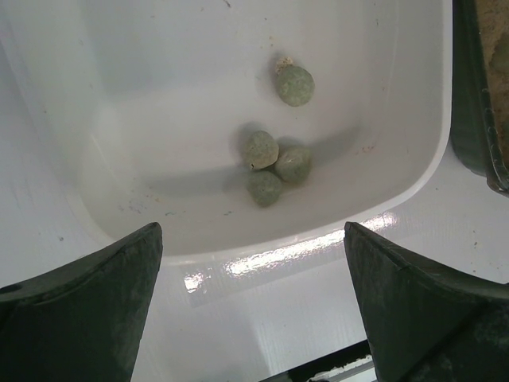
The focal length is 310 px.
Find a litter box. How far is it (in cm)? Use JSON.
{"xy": [144, 91], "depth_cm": 25.1}
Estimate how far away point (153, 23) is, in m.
0.242
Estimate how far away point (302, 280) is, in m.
0.322
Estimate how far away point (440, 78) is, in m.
0.226
